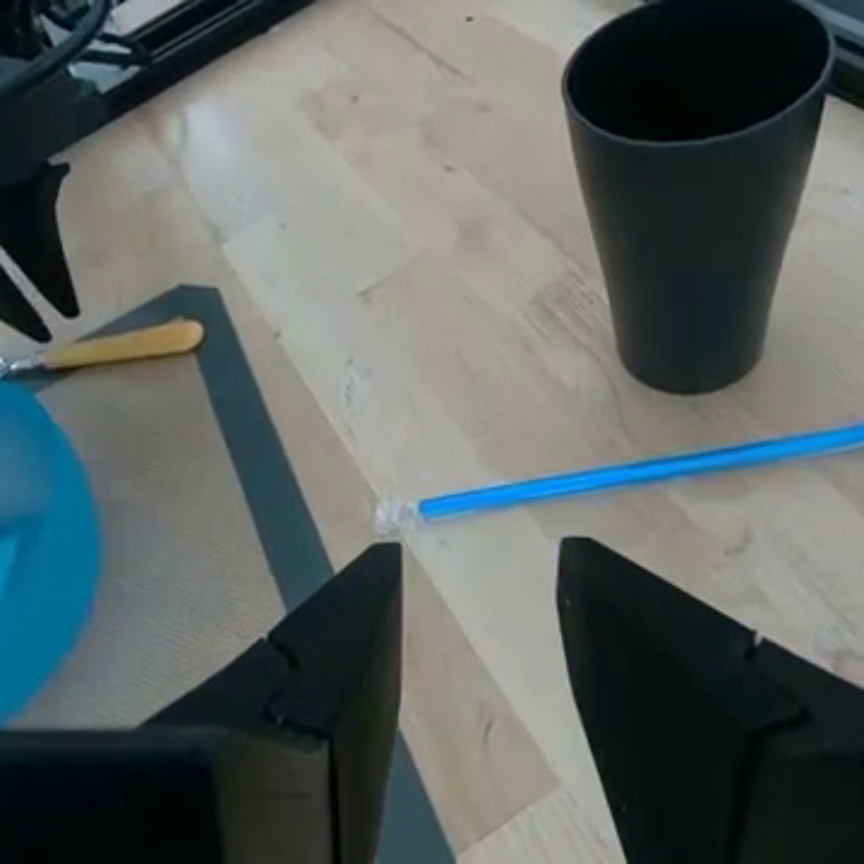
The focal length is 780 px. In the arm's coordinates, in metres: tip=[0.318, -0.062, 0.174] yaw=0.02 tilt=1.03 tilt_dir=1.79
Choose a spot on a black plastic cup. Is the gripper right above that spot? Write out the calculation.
Black plastic cup: pixel (699, 75)
Going straight down, the gripper lands at: (613, 813)
Gap right in the image ≈ 0.074 m
Gap up in the image ≈ 0.207 m
Image right, in the arm's axes = (cos(yaw), sin(yaw)) = (cos(0.02), sin(0.02)) = (1.000, 0.020)
Image up, in the arm's axes = (-sin(yaw), cos(yaw)) = (-0.020, 1.000)
Move = gap right * image right + gap up * image up = 0.074 * (1.000, 0.020) + 0.207 * (-0.020, 1.000) = (0.070, 0.208) m
Goal = tip + move = (0.318, -0.062) + (0.070, 0.208) = (0.388, 0.146) m
Length of the move = sqrt(0.070^2 + 0.208^2) = 0.219 m
Lined up (within 0.02 m)? 0.219 >= 0.02, so no
